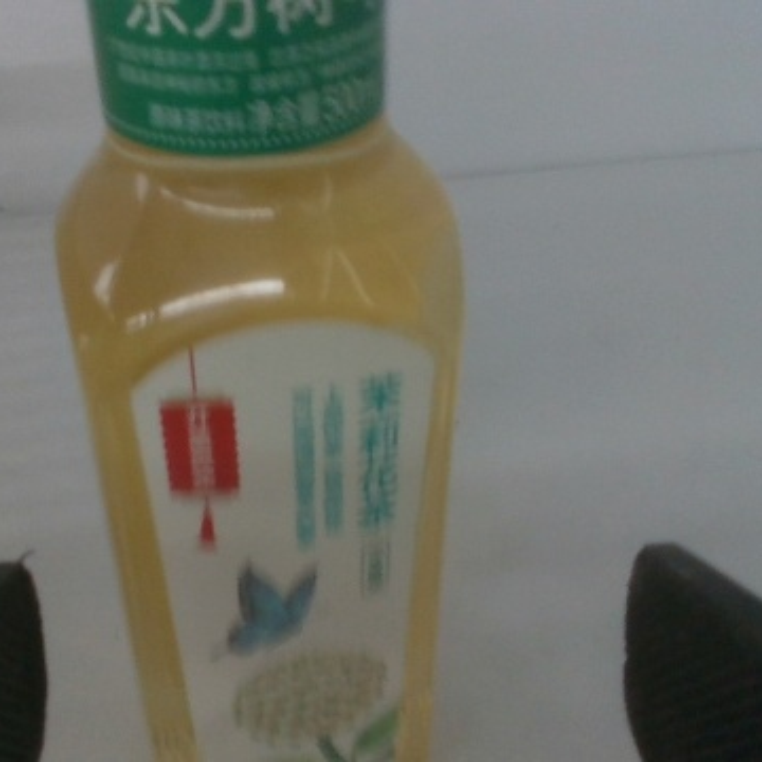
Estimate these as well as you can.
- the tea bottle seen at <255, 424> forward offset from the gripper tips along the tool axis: 2.2 centimeters
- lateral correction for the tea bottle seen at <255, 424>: left
